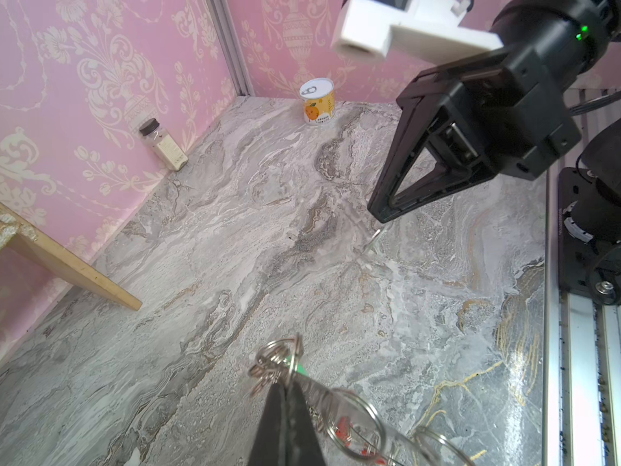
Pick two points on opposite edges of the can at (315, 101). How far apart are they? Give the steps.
Real size ≈ 6.7 cm
Edge pixels: (304, 103), (334, 98)
Size in pixels = √((334 − 304)² + (103 − 98)²) = 30 px
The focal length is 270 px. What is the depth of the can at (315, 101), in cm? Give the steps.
Distance = focal length × real size / size in pixels = 270 × 6.7 / 30 = 60.3 cm
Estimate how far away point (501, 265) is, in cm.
36.0
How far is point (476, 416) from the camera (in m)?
0.28
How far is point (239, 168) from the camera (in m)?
0.61
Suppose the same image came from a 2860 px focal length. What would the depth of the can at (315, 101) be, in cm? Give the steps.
Distance = focal length × real size / size in pixels = 2860 × 6.7 / 30 = 638.7 cm
